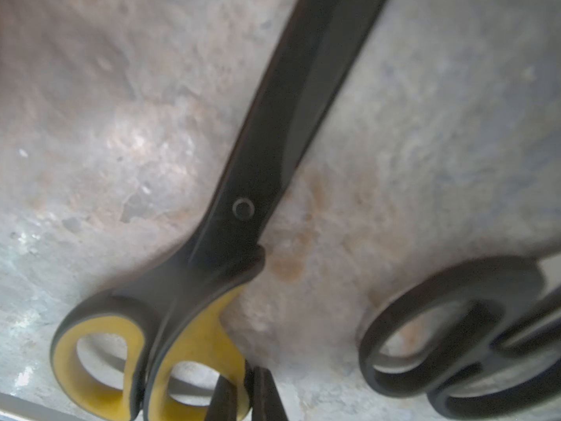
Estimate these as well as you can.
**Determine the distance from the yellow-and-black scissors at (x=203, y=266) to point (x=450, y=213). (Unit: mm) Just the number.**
58

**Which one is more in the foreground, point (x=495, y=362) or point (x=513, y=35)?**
point (x=513, y=35)

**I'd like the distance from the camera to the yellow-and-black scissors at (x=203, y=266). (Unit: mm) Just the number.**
66

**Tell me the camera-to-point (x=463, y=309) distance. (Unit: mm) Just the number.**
77

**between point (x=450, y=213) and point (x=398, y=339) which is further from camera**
point (x=398, y=339)

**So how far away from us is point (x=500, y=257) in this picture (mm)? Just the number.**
69

